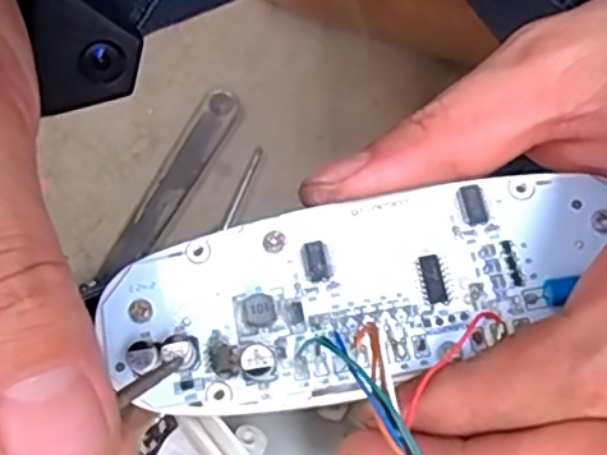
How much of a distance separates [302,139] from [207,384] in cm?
57.4

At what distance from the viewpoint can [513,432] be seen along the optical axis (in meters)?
0.14

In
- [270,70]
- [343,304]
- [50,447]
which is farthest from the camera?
[270,70]

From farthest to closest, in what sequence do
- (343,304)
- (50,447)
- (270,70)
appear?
1. (270,70)
2. (343,304)
3. (50,447)

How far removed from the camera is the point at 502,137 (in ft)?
0.54

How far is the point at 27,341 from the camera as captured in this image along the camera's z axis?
0.351ft

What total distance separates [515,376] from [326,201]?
0.177ft

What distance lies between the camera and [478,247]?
0.520 ft

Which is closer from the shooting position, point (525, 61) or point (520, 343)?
point (520, 343)

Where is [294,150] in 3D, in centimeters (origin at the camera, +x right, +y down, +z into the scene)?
(-0.9, -7.3, 71.1)

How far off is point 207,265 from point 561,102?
0.08 metres

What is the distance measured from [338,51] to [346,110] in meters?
0.06

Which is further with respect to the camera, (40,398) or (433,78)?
(433,78)

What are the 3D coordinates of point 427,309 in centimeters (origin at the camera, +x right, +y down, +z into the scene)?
(2.5, 1.7, 15.4)

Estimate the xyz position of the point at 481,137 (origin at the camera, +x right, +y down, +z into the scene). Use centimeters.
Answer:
(3.8, -1.9, 16.3)

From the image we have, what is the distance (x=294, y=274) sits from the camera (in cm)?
15.8

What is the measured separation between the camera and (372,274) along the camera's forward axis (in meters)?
0.16

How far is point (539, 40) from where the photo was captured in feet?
0.55

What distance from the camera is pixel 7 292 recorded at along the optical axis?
107 millimetres

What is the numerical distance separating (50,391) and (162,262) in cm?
5.7

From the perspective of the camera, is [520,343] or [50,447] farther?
[520,343]

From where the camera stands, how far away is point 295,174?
710 millimetres

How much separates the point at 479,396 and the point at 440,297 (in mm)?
24
